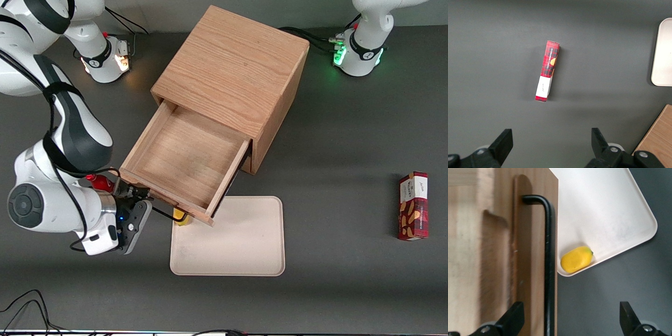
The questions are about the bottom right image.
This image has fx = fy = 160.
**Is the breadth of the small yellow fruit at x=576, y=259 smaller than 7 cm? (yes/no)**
Yes

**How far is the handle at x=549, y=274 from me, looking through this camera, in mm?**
144 mm

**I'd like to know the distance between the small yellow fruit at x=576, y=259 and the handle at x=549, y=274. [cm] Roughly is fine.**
23 cm

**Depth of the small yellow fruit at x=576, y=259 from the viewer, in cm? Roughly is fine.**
37 cm

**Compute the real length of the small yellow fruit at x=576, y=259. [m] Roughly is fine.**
0.08 m

